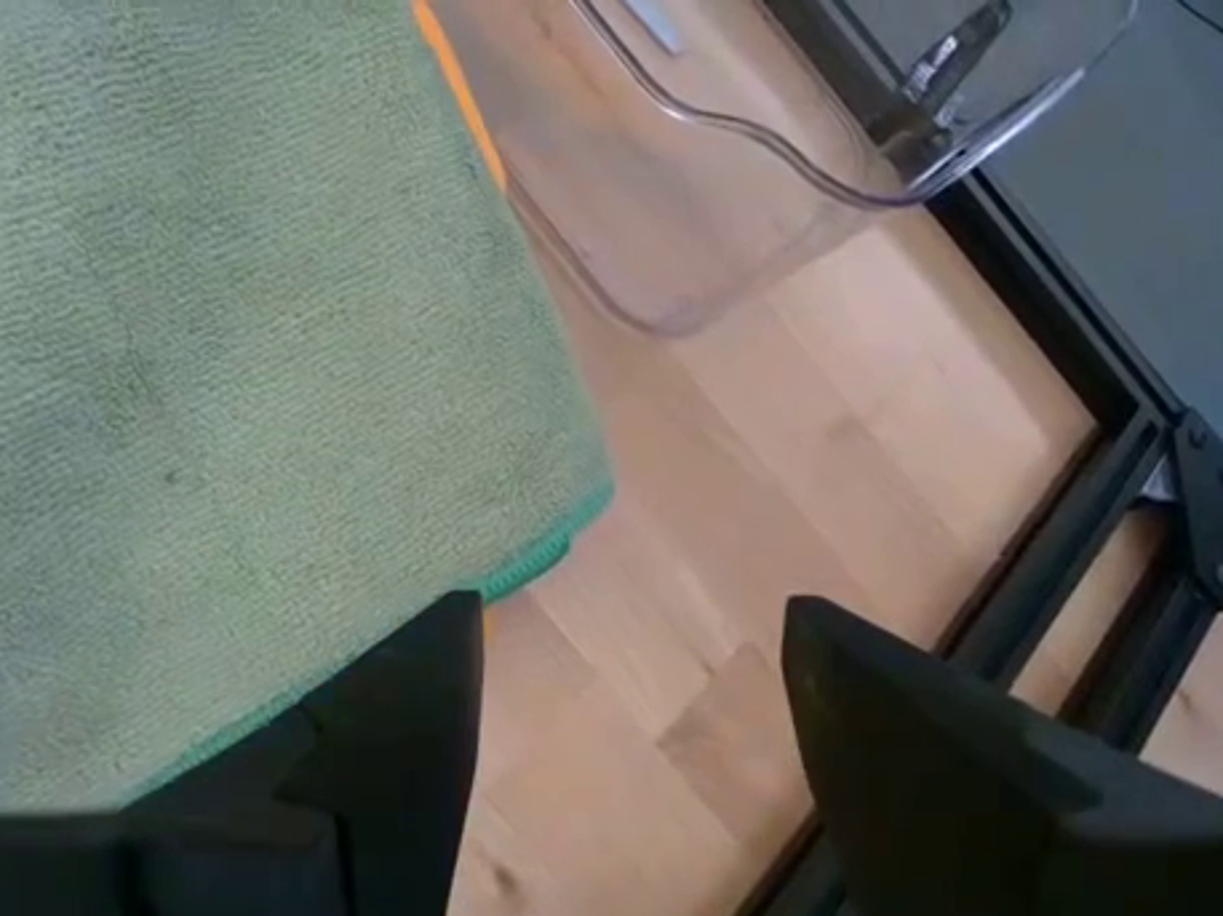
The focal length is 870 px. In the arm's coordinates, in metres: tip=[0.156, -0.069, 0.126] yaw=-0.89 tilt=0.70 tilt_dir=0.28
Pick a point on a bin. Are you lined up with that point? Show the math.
Bin: at (786, 161)
Going straight down, the gripper lands at: (441, 675)
Gap right in the image ≈ 0.129 m
Gap up in the image ≈ 0.201 m
Image right, in the arm's axes = (cos(yaw), sin(yaw)) = (cos(-0.89), sin(-0.89)) = (0.629, -0.777)
Image up, in the arm's axes = (-sin(yaw), cos(yaw)) = (0.777, 0.629)
Move = gap right × image right + gap up × image up = 0.129 × (0.629, -0.777) + 0.201 × (0.777, 0.629) = (0.237, 0.026) m
Target = tip + move = (0.156, -0.069) + (0.237, 0.026) = (0.393, -0.043) m
Length of the move = √(0.237² + 0.026²) = 0.238 m
Lined up (within 0.02 m)? 0.238 ≥ 0.02, so no
